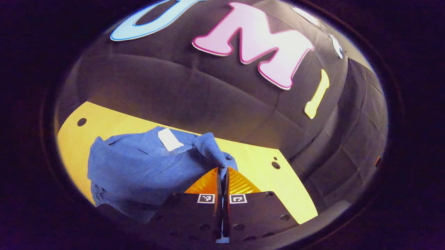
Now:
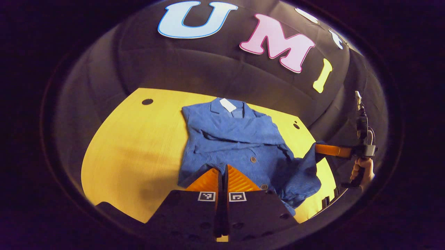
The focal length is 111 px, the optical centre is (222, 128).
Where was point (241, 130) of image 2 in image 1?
hidden
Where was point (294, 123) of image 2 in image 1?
[274, 160]
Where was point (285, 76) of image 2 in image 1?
[265, 95]
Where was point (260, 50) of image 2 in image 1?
[227, 48]
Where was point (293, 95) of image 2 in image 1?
[276, 123]
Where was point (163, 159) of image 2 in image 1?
out of view
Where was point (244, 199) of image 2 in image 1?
on the gripper
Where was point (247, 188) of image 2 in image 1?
on the gripper
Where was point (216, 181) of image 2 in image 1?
on the gripper
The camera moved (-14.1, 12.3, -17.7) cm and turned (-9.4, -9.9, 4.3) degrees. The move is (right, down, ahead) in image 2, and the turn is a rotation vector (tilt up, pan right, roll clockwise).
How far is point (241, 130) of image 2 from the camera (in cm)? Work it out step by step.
In image 1: hidden, so can't triangulate
Depth ≈ 39.4 cm
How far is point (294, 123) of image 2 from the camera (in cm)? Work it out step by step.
In image 1: (274, 160)
Lens distortion: too large to triangulate
Depth ≈ 62.5 cm
